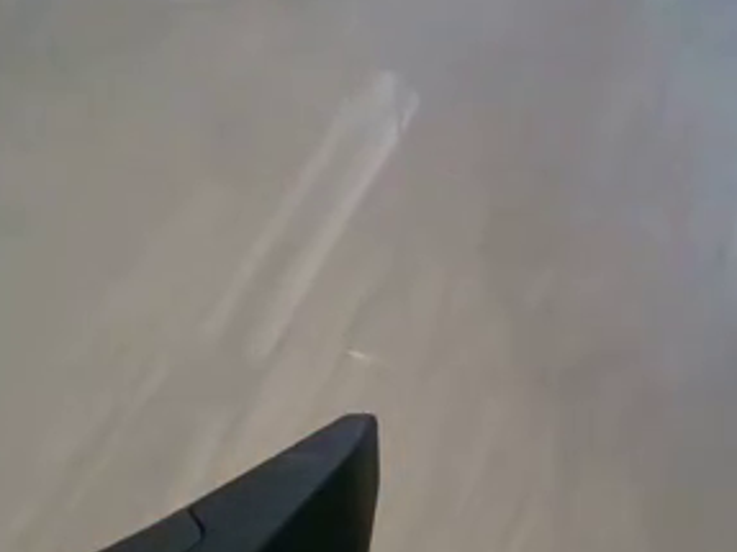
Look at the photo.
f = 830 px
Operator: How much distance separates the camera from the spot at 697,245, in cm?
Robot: Maybe 31.1cm.
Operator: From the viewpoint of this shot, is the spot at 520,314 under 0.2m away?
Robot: no
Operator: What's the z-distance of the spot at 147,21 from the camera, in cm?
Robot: 35.8cm or so.
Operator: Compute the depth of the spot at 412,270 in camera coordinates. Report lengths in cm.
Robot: I'd say 28.6cm.
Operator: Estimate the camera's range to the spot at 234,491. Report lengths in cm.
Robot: I'd say 7.9cm.
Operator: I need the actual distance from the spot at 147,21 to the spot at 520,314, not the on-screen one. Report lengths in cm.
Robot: About 20.1cm.
